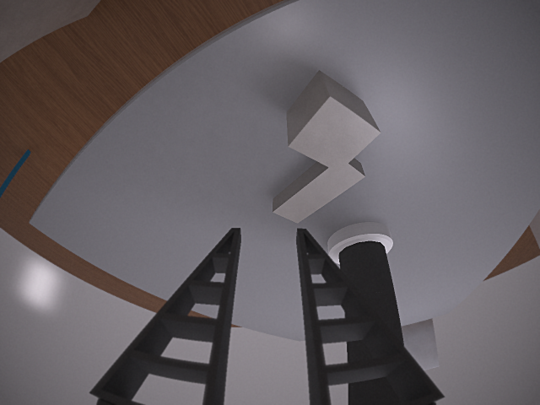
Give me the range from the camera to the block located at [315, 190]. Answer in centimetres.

Approx. 21.1 centimetres.

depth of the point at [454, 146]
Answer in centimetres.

Approx. 17.9 centimetres.

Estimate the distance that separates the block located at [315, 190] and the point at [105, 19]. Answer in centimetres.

Approx. 97.0 centimetres.

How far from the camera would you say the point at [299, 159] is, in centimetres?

Approx. 20.5 centimetres.

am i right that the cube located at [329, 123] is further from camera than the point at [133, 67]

No.

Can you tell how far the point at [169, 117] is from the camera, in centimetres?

Approx. 17.2 centimetres.

